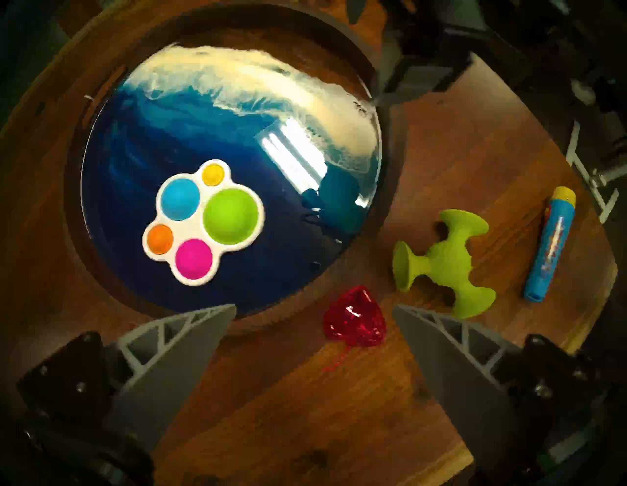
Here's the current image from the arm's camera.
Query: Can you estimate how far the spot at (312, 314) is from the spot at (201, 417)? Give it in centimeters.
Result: approximately 18 centimeters
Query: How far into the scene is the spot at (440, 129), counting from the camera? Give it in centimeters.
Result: approximately 28 centimeters
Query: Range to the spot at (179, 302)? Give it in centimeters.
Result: approximately 25 centimeters
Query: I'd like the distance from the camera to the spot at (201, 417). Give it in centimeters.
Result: approximately 25 centimeters
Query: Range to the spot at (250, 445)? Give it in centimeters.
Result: approximately 24 centimeters
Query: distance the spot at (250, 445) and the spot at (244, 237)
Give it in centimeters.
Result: approximately 24 centimeters
